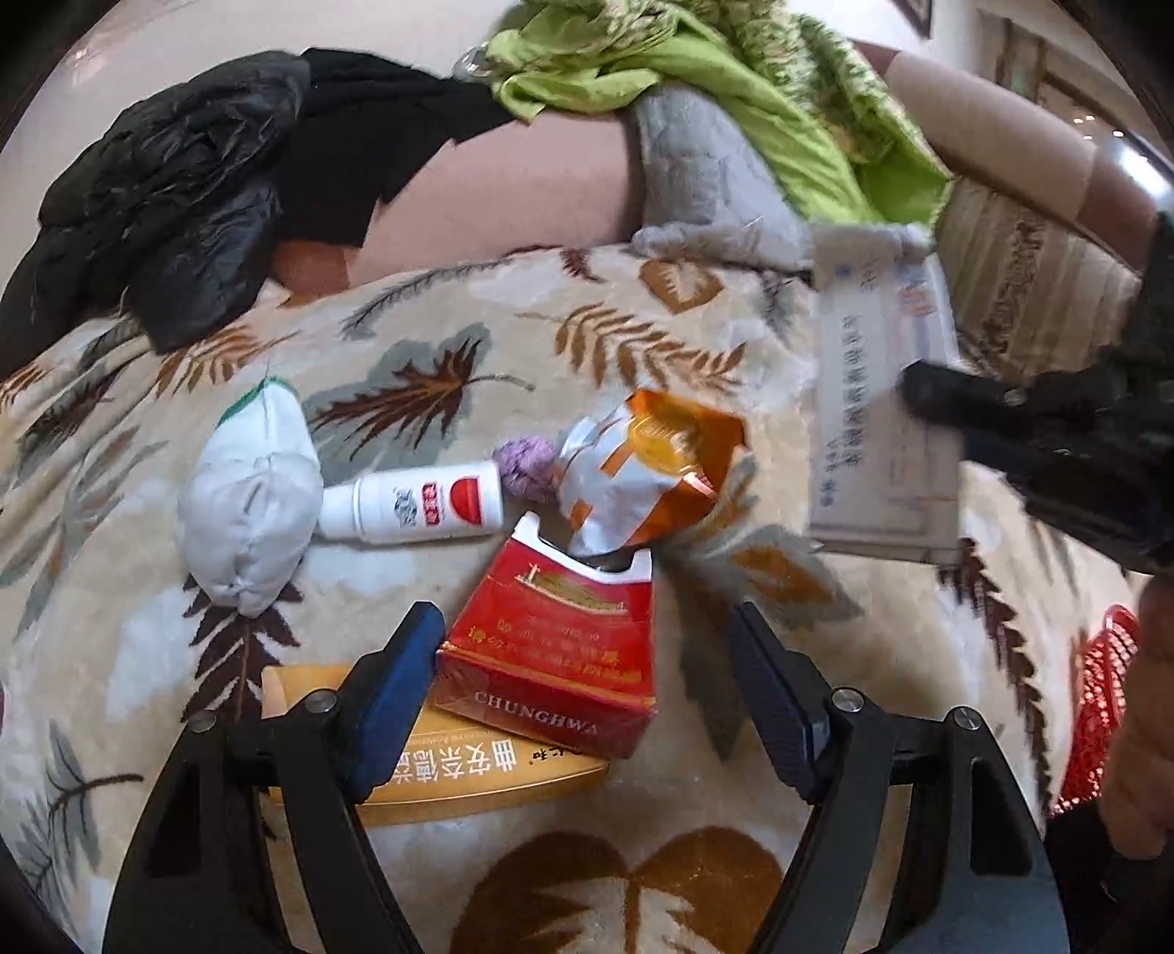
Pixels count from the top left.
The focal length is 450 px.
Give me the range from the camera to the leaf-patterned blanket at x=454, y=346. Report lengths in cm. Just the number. 29.2
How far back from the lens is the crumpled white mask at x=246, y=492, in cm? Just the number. 11.4
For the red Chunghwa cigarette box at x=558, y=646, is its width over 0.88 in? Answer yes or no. yes
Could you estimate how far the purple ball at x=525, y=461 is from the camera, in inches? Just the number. 7.5
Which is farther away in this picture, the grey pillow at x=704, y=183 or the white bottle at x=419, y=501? grey pillow
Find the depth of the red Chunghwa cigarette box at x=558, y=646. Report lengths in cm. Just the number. 11.5
